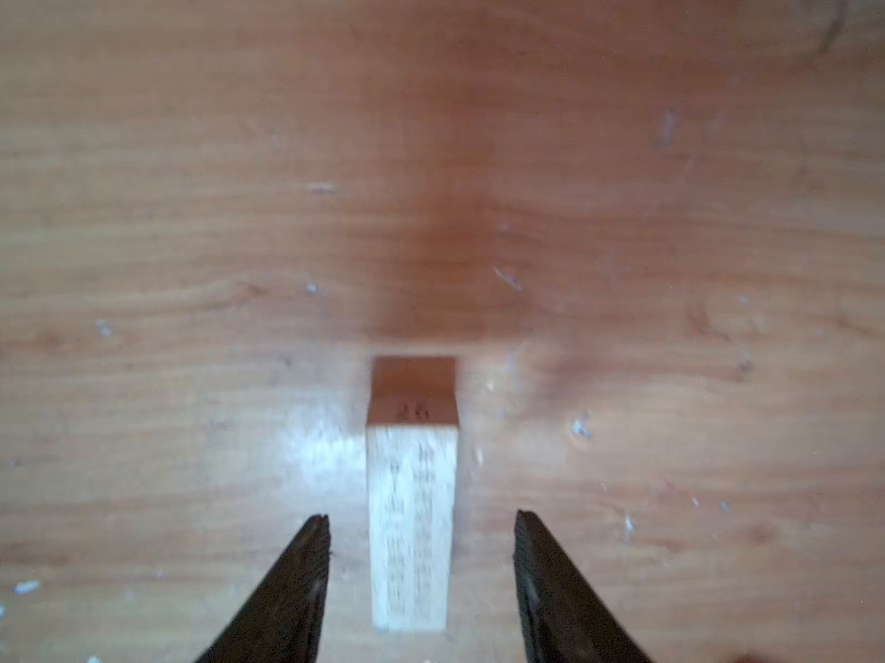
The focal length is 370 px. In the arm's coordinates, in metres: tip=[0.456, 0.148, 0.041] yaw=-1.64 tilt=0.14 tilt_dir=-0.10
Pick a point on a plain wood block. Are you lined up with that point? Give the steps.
Plain wood block: at (409, 517)
Going straight down, the gripper lands at: (427, 509)
Offset right in the image ≈ -0.006 m
Offset up in the image ≈ -0.003 m
Image right, in the arm's axes = (cos(yaw), sin(yaw)) = (cos(-1.64), sin(-1.64)) = (-0.069, -0.998)
Image up, in the arm's axes = (-sin(yaw), cos(yaw)) = (0.998, -0.069)
Move = offset right × image right + offset up × image up = -0.006 × (-0.069, -0.998) + (-0.003) × (0.998, -0.069) = (-0.003, 0.006) m
Target = tip + move = (0.456, 0.148) + (-0.003, 0.006) = (0.453, 0.154) m
Distance to move = √((-0.003)² + 0.006²) = 0.007 m
Lined up (within 0.02 m)? 0.007 < 0.02, so yes
